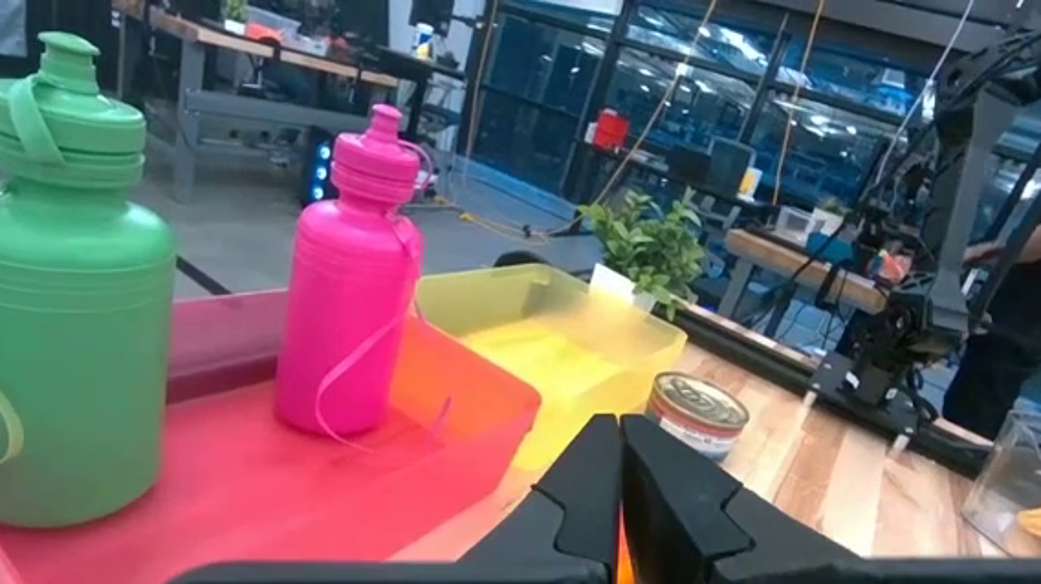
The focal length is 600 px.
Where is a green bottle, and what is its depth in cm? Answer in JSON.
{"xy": [76, 246], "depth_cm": 22.0}
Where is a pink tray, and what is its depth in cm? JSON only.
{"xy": [266, 493], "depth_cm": 32.2}
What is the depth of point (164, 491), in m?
0.300
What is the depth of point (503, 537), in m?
0.062
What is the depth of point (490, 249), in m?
3.843
